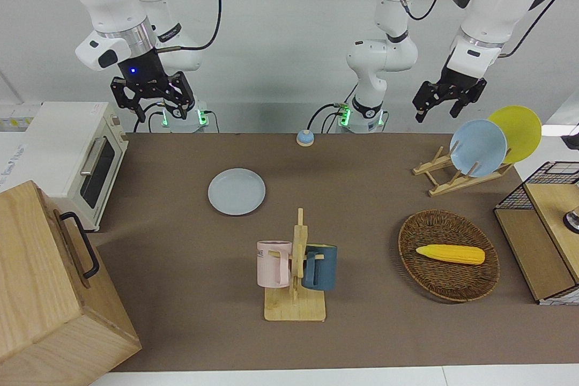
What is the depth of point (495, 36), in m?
0.57
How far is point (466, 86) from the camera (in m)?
0.67
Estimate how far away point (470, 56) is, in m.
0.59
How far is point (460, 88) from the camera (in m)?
0.70
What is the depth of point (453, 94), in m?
0.71
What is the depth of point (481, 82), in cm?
70.5
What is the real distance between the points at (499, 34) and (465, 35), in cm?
5.3
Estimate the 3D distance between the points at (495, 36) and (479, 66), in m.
0.06
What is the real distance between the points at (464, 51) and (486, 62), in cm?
4.3
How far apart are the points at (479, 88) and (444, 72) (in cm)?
10.5
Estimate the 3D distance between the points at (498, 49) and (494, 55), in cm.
1.5
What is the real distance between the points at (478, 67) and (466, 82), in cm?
8.2
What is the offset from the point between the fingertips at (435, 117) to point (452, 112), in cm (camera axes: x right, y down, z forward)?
4.2, -1.2, 0.3
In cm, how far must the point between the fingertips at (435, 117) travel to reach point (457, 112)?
4.8
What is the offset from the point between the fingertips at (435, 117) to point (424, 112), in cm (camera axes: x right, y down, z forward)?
-4.4, -0.2, -4.1
